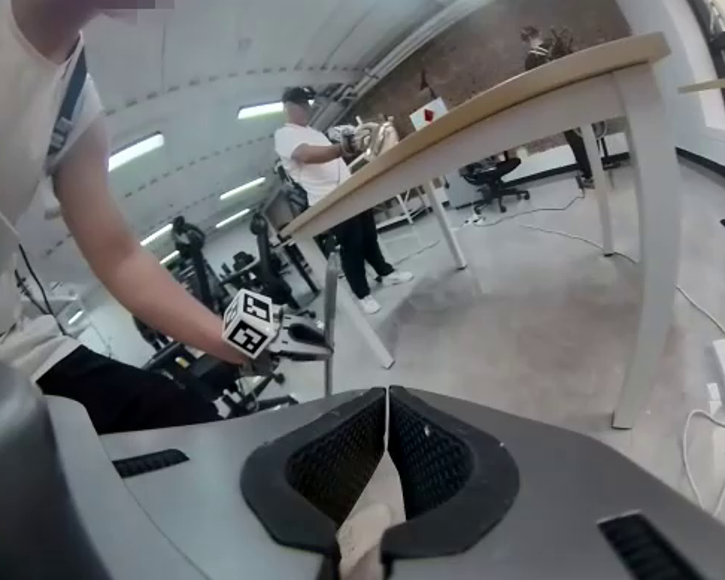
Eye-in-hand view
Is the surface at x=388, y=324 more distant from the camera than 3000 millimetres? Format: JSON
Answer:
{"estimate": false}
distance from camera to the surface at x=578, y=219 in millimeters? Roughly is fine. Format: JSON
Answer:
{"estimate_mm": 1091}
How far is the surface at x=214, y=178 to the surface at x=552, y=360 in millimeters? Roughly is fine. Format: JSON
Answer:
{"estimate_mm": 5496}
